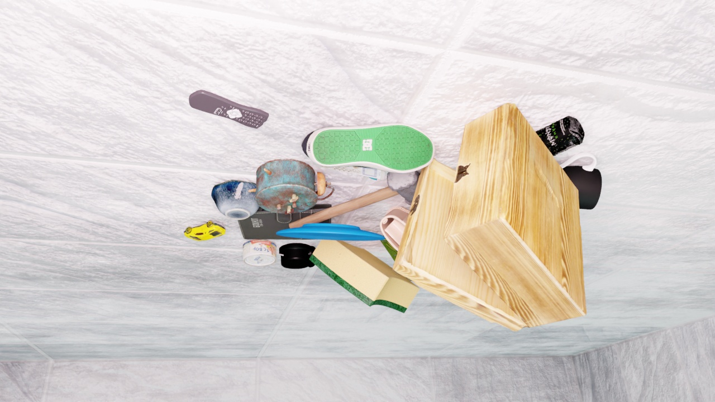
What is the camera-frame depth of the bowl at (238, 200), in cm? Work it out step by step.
Edge pixels: (211, 196), (255, 196)
Physical size across the view ≈ 8.9 cm
Size in the image = 255 - 211 = 44 px
Focal length ≈ 510 px
Depth = focal length × physical size / size in the image = 510 × 8.9 / 44 = 103.2 cm
